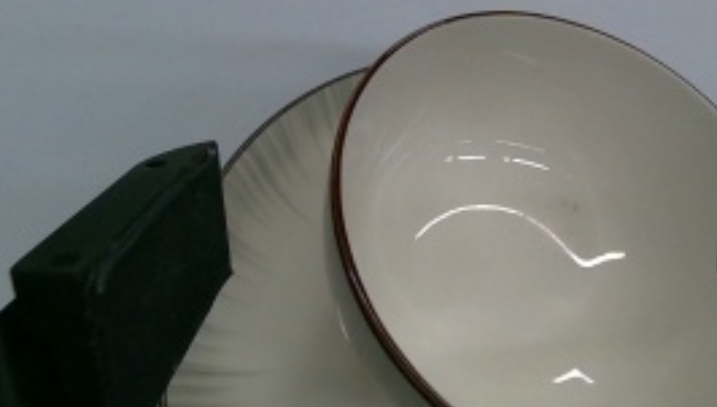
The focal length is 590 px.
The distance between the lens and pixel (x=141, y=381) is 3.0 inches.
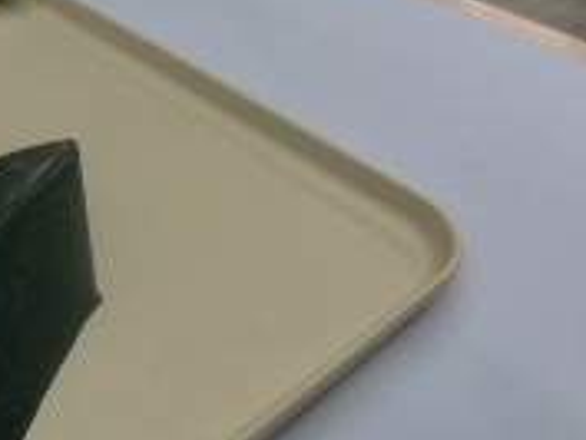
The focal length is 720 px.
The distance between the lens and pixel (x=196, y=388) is 7.7 inches.
